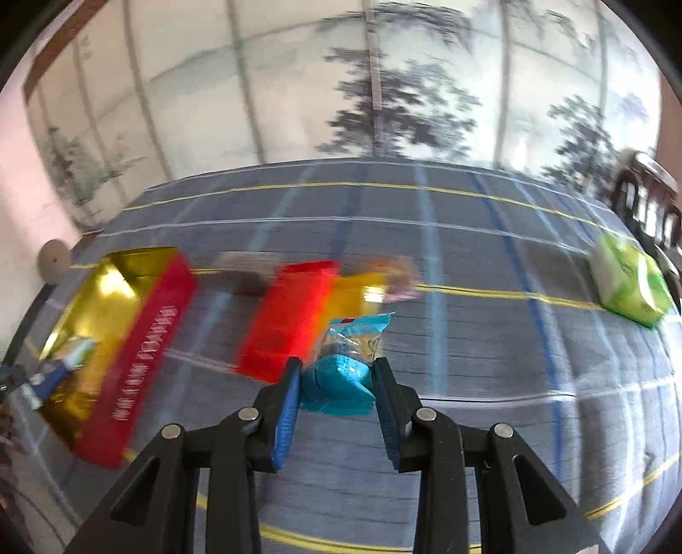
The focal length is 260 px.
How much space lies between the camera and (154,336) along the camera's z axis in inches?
7.92

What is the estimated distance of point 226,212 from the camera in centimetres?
38.2

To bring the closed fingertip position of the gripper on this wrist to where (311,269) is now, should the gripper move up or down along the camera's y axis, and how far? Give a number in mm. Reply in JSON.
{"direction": "up", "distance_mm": 57}

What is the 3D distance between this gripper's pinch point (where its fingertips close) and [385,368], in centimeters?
3.6

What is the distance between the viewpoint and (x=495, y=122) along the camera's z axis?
0.690 m

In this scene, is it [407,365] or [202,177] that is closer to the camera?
[407,365]

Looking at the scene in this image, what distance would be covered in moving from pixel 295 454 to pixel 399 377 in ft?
0.297

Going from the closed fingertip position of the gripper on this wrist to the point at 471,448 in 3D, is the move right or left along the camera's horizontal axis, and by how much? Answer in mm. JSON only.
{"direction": "right", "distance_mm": 39}

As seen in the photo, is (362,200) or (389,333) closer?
(389,333)

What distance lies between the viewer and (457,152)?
0.819 metres

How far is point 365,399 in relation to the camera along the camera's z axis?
9.7 cm

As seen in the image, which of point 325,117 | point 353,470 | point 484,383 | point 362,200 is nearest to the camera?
point 353,470

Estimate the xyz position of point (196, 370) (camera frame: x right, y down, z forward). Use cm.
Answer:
(-12.0, 6.5, 19.6)

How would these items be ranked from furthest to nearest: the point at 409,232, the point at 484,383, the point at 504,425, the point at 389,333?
the point at 409,232 > the point at 389,333 > the point at 484,383 > the point at 504,425

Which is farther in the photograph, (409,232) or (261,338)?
(409,232)

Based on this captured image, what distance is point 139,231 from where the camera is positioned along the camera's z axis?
40.4cm

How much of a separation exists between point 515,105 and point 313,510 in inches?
46.80

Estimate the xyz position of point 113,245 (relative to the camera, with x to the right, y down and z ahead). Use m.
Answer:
(-0.464, -0.102, 0.391)

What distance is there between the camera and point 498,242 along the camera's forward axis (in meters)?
0.271

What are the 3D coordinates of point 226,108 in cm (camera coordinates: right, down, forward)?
(-44.2, -75.0, 78.8)

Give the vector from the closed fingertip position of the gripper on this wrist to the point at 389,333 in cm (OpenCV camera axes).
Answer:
(4.2, -0.5, 7.7)

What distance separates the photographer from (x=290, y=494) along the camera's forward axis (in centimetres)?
12.9

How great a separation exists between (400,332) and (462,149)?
945 millimetres

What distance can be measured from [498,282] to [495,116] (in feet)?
2.949

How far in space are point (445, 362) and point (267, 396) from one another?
145 millimetres

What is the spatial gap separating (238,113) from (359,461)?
3.741 ft

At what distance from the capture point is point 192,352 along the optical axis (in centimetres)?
20.9
